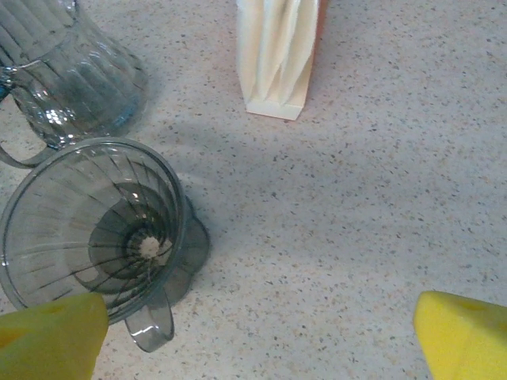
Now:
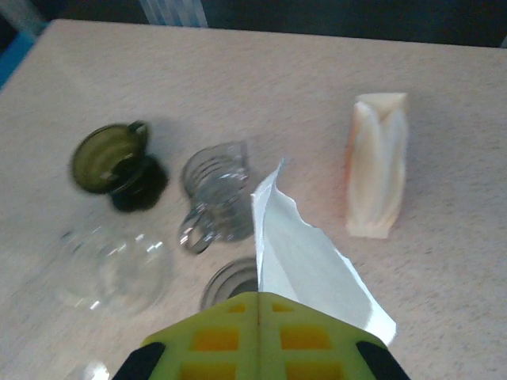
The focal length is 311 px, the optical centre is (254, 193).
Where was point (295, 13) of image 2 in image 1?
out of view
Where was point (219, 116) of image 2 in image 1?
out of view
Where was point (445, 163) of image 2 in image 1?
[387, 17]
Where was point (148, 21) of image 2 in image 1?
out of view
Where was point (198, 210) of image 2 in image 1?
out of view
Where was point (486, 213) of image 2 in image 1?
[444, 71]
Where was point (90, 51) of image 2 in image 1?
out of view
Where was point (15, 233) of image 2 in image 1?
out of view
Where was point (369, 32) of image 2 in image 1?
out of view
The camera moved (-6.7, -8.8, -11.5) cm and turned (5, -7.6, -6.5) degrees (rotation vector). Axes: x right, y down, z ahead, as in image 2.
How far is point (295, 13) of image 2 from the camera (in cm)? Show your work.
In image 1: out of view, so can't triangulate
Depth by eye ≈ 51.6 cm
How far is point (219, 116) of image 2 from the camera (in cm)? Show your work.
In image 1: out of view, so can't triangulate
Depth by eye ≈ 49.8 cm
